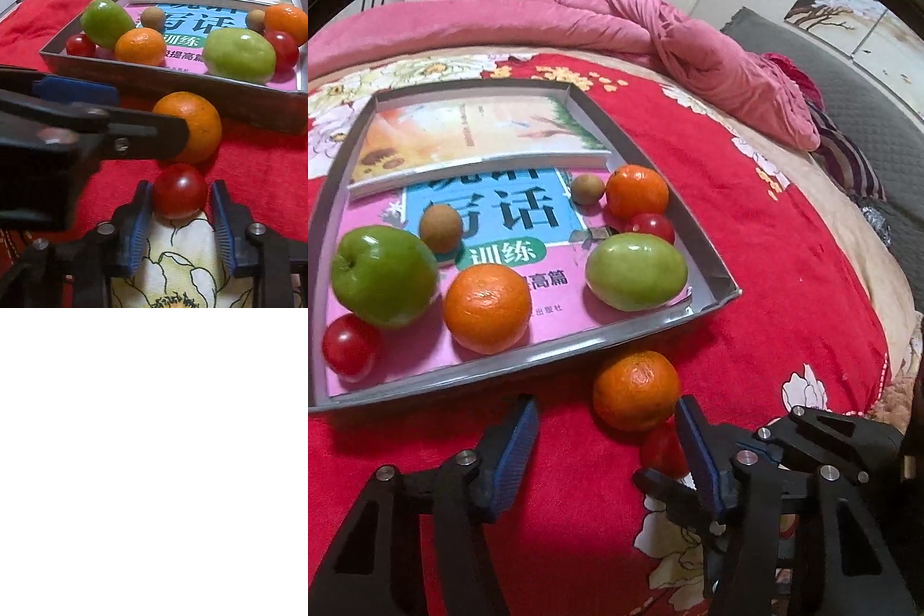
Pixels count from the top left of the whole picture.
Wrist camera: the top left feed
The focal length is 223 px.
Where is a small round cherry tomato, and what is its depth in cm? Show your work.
Location: (180, 190)
Edges: (179, 163), (179, 219)
Apparent span = 219 - 163 = 56 px
True span ≈ 2.9 cm
Distance from the camera = focal length * true span / apparent span = 223 * 2.9 / 56 = 11.5 cm
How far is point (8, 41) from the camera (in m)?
0.278
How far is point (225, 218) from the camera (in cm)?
8.5
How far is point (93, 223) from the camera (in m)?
0.117
